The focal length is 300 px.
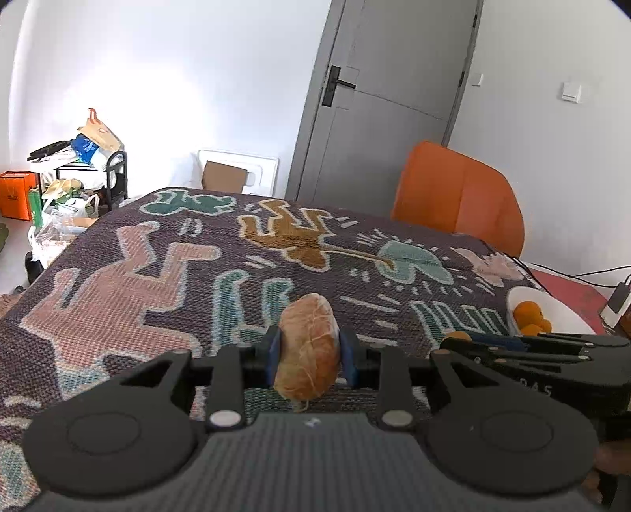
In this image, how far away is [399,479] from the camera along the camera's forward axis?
0.133 feet

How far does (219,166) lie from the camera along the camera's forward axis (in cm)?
151.6

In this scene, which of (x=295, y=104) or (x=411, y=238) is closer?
(x=411, y=238)

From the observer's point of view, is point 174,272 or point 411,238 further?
point 411,238

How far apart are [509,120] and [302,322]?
1498 millimetres

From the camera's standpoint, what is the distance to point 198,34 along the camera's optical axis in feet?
3.708

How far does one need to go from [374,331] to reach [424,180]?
0.577m

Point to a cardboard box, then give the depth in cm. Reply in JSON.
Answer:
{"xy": [223, 177], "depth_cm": 153.2}

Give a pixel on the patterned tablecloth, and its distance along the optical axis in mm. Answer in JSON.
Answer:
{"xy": [118, 299], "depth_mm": 202}

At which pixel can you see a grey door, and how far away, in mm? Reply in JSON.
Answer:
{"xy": [387, 99], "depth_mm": 1427}

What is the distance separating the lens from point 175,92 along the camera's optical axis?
1.295 m

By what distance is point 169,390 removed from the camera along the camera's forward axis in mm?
67

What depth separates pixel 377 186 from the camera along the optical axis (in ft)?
5.590

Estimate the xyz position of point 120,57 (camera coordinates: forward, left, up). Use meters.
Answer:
(1.102, 1.107, 1.192)

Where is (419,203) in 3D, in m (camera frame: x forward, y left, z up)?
(0.700, -0.270, 0.151)

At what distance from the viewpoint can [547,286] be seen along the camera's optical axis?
0.462 m

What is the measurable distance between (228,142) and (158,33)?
830mm

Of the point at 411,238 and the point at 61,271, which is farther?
the point at 411,238

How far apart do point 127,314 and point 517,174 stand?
55.44 inches

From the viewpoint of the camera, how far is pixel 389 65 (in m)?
1.320
